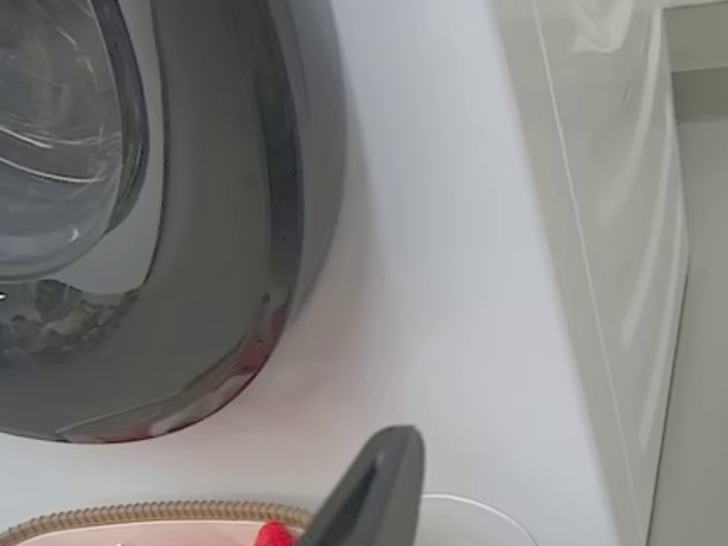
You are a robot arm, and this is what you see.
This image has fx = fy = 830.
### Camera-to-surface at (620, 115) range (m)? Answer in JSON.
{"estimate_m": 0.489}

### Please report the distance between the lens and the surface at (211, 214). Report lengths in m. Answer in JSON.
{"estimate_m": 0.370}

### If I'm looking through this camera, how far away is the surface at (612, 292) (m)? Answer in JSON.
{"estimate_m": 0.458}

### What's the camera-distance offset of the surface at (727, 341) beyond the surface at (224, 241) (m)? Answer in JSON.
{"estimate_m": 0.308}

